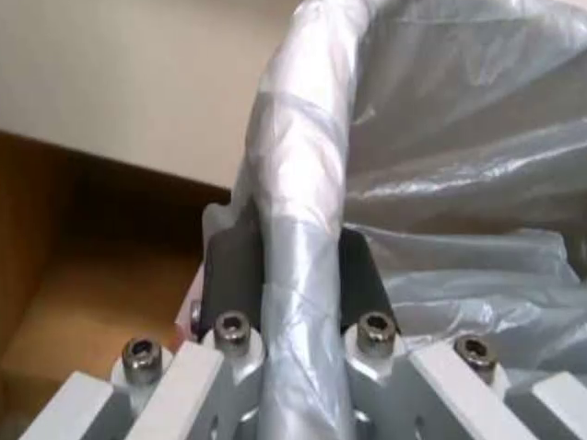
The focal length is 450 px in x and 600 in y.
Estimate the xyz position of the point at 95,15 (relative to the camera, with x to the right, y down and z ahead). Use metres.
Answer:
(-0.137, -0.107, 0.294)

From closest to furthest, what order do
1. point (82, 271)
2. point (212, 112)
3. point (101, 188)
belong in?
1. point (212, 112)
2. point (82, 271)
3. point (101, 188)

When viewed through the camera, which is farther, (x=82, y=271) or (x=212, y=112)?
(x=82, y=271)

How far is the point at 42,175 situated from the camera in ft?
1.492

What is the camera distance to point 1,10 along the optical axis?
0.286m

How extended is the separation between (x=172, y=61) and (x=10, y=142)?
17.8 cm

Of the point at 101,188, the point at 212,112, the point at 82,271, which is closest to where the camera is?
the point at 212,112

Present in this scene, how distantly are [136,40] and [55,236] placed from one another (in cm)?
32.0

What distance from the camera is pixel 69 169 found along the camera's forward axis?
54.2cm

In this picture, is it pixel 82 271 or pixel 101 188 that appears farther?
pixel 101 188

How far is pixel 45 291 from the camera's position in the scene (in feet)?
1.647

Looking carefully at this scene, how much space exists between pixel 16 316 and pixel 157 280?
0.173m

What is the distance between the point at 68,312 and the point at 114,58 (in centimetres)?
28.5

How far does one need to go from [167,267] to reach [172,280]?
2.0 centimetres

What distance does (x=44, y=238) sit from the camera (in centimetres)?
49.8

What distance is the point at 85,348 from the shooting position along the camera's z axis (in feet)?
1.552

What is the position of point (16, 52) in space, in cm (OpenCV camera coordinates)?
(-20.0, -9.1, 29.9)

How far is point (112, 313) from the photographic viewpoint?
516 millimetres

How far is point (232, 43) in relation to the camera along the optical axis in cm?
31.3

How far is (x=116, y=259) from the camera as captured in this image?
571 millimetres

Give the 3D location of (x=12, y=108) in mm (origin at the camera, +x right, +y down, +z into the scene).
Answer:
(-213, -64, 314)

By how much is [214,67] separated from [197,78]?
1.4 cm
